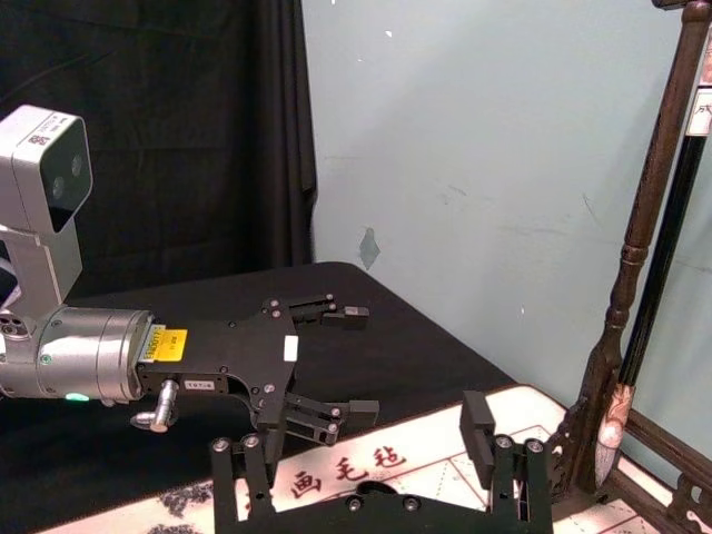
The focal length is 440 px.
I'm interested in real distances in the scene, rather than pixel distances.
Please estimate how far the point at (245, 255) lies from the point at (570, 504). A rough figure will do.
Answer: The distance is about 80 centimeters.
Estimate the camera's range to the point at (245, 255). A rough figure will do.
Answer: The camera is 98 centimeters from the point at (245, 255).
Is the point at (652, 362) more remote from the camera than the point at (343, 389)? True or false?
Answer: false
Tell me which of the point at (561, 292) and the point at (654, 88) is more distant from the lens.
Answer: The point at (561, 292) is more distant.
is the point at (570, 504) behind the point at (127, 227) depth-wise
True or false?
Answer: false
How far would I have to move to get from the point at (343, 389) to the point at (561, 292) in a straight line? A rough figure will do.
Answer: Roughly 23 centimeters in a straight line.
